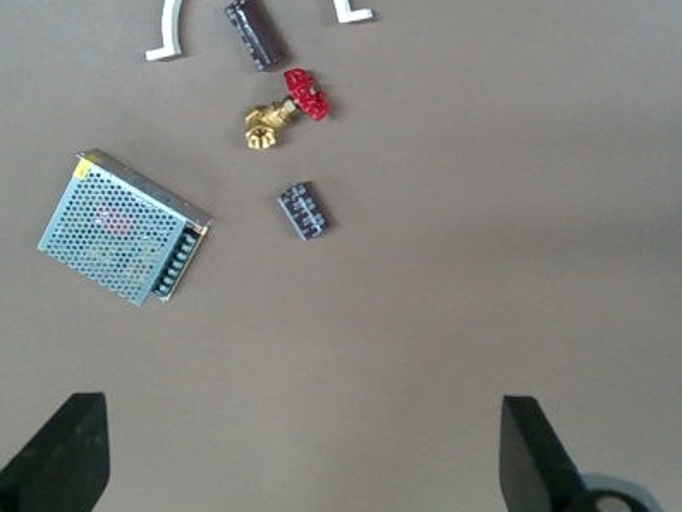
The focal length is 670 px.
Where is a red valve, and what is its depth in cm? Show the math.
Position in the image: (303, 88)
Opposite edges: (290, 71), (323, 117)
Apparent size = √((323 − 290)² + (117 − 71)²) = 57 px
Physical size ≈ 4.8 cm
Depth = focal length × physical size ÷ apparent size = 670 × 4.8 ÷ 57 = 56.4 cm
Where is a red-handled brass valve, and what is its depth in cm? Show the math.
Position in the image: (265, 121)
Opposite edges: (246, 126), (318, 87)
Apparent size = √((318 − 246)² + (126 − 87)²) = 82 px
Physical size ≈ 7.2 cm
Depth = focal length × physical size ÷ apparent size = 670 × 7.2 ÷ 82 = 58.8 cm
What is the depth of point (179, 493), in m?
0.692
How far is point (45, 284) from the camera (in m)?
0.656
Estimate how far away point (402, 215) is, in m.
0.620
